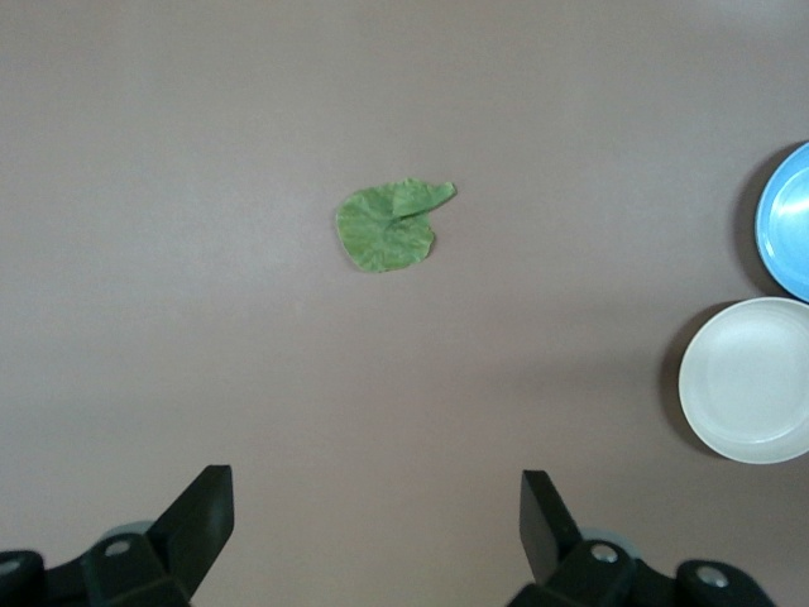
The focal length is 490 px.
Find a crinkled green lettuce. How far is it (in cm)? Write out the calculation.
Pixel: (388, 226)
Edges: (390, 184), (409, 265)
Apparent size = sqrt((409 - 390)^2 + (265 - 184)^2) = 83 px
Physical size ≈ 9.9 cm
Distance from the camera = focal length * physical size / apparent size = 490 * 9.9 / 83 = 58.4 cm
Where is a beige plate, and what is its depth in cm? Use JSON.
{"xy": [748, 380], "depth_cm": 58.9}
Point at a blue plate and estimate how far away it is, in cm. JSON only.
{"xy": [790, 221], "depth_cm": 56.7}
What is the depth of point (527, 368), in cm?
60.2
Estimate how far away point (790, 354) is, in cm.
58.5
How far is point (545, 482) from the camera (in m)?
0.14
